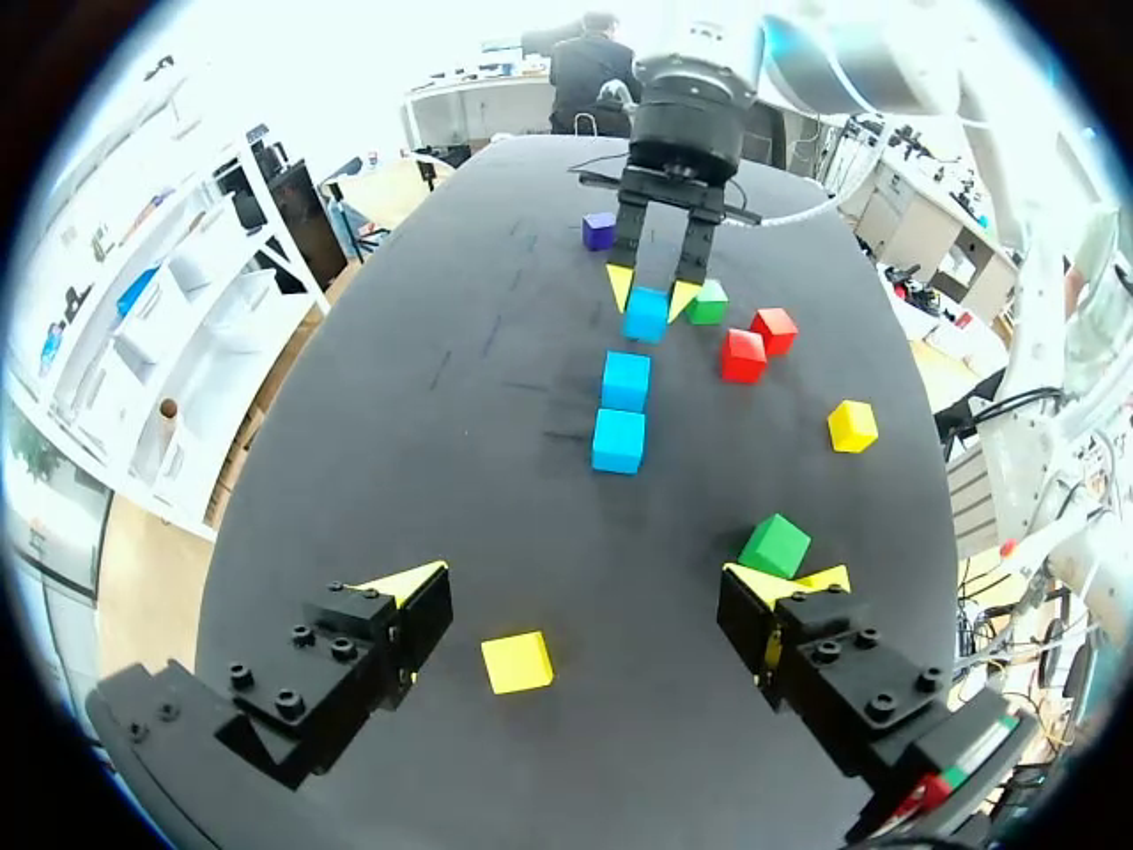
The breadth of the blue cube at x=620, y=432 is about three centimetres.
The red cube at x=746, y=358 and the blue cube at x=620, y=432 are twelve centimetres apart.
Taking depth into account, the green cube at x=776, y=544 and the yellow cube at x=517, y=663 are sixteen centimetres apart.
When the blue cube at x=620, y=432 and the yellow cube at x=517, y=663 are compared by distance to the camera, the closer is the yellow cube.
